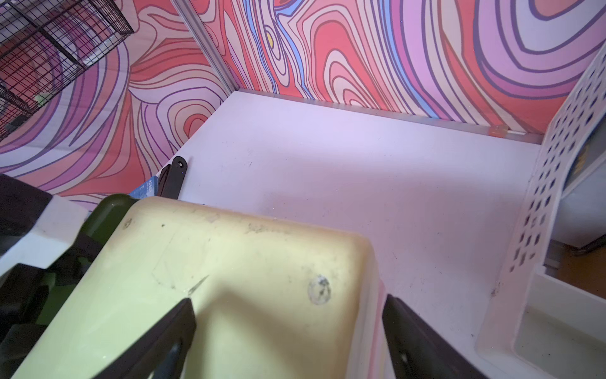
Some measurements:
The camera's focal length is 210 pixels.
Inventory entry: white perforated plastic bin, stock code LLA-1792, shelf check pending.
Depth of point (470,109) from the viewer?
Answer:
Approx. 13.9 inches
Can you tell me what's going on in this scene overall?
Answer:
A gripper with dark fingers is positioned at a scuffed, pale yellow object with rounded edges, in front of a plain white surface. Walls covered in swirling pink, red and purple patterns surround it, with a white perforated plastic piece on the right and a black wire grid at the upper left.
Find out if point (365,108) is farther than 10 inches from the camera
Answer:
Yes
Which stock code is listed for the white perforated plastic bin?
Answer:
The listed stock code is LLA-1792.
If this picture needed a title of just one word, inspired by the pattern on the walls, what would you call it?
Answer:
Swirls
camera to the point located at (262,262) distance pls
Answer:
Approx. 4.0 inches
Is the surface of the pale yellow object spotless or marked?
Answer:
Marked with scuffs and smudges
